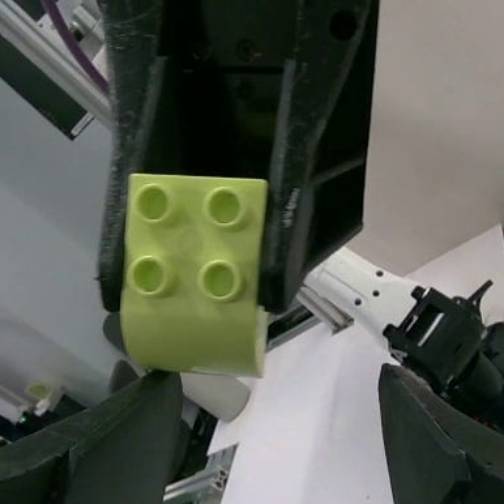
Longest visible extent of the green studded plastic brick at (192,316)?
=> 4.5 centimetres
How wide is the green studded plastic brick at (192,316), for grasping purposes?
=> 2.9 centimetres
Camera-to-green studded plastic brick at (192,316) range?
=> 11.6 centimetres
